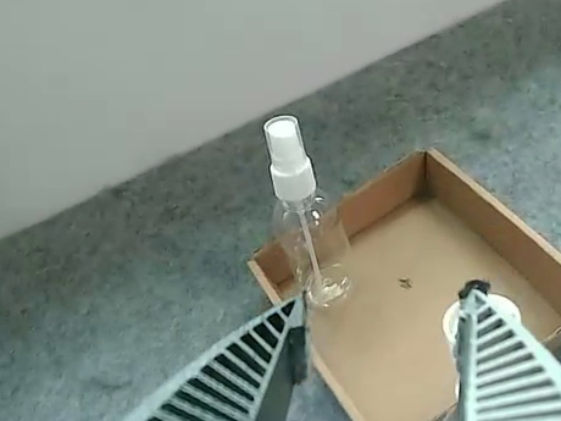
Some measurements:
Of the surface at (9, 57) and the surface at (303, 90), the camera is closer to the surface at (9, 57).
Of the surface at (159, 54) and the surface at (211, 403), the one sitting further away is the surface at (159, 54).
The direct distance between the surface at (211, 403) and the surface at (303, 90) works out to 45.1 cm.
Relative to the camera, the surface at (4, 405) sits at a depth of 39.5 cm.
Of the surface at (337, 284) and the surface at (246, 416), the one with the larger depth is the surface at (337, 284).
Straight-line distance, the surface at (4, 405) to the surface at (159, 54): 28.3 cm.
